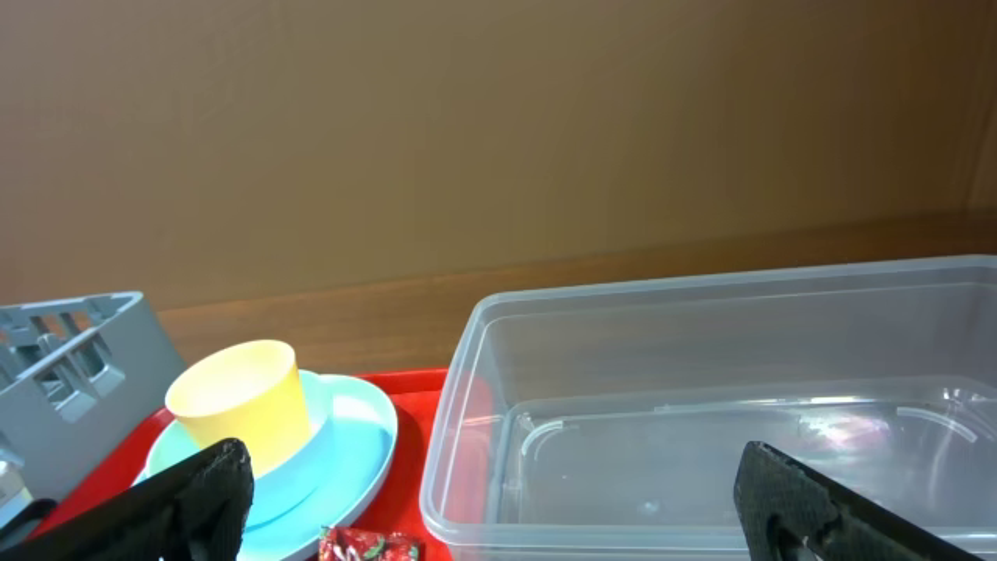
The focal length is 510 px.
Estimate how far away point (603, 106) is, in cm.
53.8
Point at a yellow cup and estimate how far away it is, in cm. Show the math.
Position in the image: (237, 396)
Opposite edges: (199, 444), (296, 367)
Size in pixels = sqrt((296 - 199)**2 + (444 - 367)**2) = 124 px
Actual size ~ 7.1 cm
Distance = focal length * actual size / size in pixels = 510 * 7.1 / 124 = 29.2 cm
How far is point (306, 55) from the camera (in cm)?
53.1
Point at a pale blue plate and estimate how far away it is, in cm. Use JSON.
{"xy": [362, 435], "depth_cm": 37.1}
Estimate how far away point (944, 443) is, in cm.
29.3
